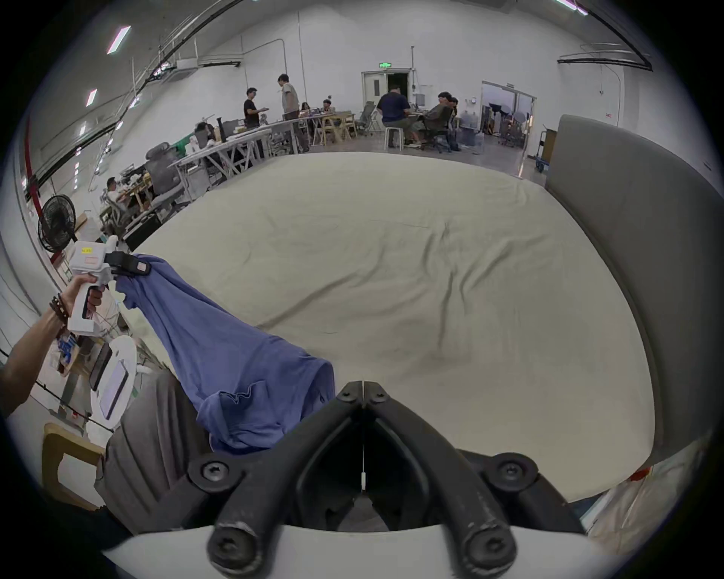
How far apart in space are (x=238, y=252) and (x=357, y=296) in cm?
35.9

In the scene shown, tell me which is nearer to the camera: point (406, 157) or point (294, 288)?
point (294, 288)

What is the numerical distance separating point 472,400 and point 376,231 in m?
0.425

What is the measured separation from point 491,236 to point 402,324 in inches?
15.23

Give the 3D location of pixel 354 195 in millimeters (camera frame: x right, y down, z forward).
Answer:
(-27, -322, 689)

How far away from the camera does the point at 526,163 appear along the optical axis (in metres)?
3.772

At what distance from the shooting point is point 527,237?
50.6 cm

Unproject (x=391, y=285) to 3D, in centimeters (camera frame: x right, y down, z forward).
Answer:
(5.5, -0.9, 39.6)

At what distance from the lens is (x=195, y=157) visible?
89.7 cm

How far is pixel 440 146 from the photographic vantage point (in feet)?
11.615

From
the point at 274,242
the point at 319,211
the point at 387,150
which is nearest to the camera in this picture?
the point at 274,242

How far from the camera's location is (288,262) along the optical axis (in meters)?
0.457

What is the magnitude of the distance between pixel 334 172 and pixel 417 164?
1.466 ft

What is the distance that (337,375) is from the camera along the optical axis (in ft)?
0.934

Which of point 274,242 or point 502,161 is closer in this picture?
point 274,242

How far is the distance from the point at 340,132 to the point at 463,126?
3.461 metres

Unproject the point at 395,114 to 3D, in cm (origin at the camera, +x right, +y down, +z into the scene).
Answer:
(57.3, -301.0, 285.6)

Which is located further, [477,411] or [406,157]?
[406,157]

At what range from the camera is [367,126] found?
4.670m

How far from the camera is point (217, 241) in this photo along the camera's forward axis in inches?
21.97

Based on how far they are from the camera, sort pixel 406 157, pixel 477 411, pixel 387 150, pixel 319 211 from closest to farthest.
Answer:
pixel 477 411, pixel 319 211, pixel 406 157, pixel 387 150

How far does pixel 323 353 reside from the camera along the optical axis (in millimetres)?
308

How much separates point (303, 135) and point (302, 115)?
51.1 centimetres
